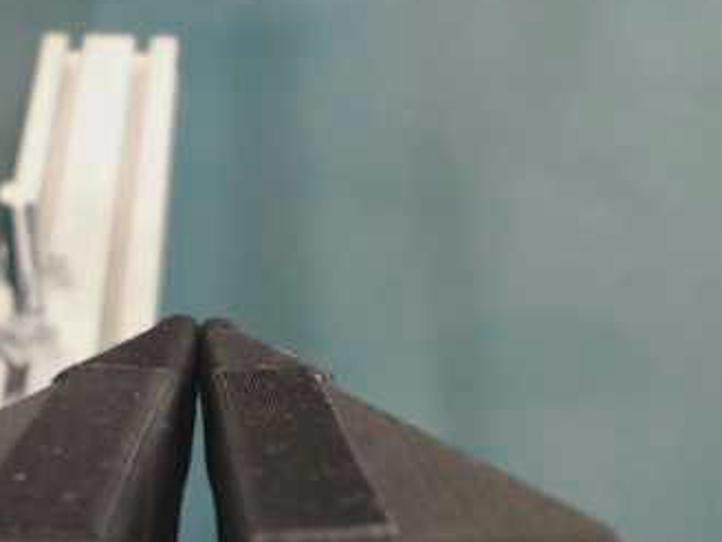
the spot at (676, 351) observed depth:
17.2 inches.
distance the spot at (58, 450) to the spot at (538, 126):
16.5 inches.
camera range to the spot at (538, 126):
20.3 inches.
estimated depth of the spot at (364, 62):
21.0 inches.
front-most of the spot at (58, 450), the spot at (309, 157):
The spot at (58, 450).
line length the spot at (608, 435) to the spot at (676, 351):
1.7 inches.
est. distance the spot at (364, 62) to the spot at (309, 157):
2.5 inches.
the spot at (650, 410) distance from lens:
16.5 inches.
